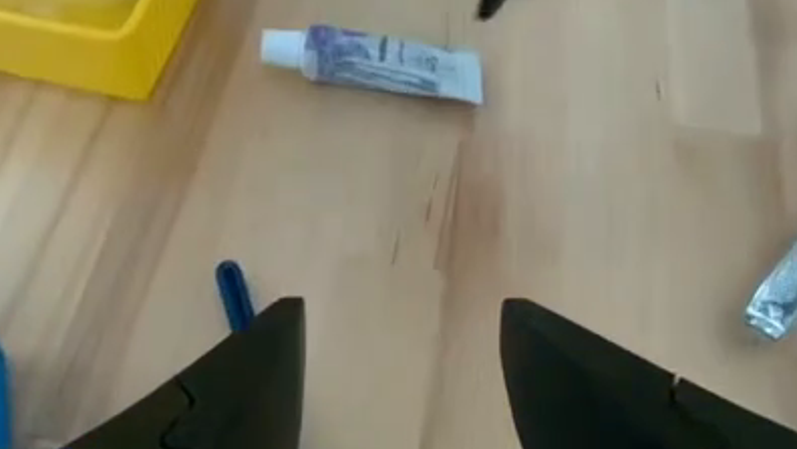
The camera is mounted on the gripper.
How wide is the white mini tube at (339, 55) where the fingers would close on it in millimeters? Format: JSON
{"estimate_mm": 22}

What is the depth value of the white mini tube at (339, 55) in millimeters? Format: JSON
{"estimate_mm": 288}

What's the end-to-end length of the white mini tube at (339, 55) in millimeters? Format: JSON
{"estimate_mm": 100}

